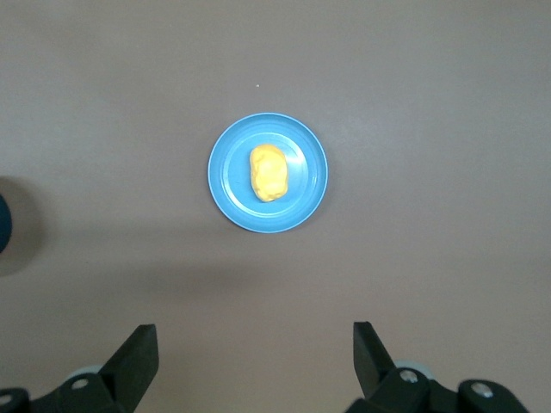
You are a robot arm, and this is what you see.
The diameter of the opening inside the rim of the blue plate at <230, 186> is 18.2 cm.
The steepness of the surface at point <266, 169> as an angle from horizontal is 5 degrees.
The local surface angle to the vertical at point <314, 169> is 76 degrees.
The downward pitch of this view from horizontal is 85 degrees.
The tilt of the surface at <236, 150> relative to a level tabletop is 9 degrees.
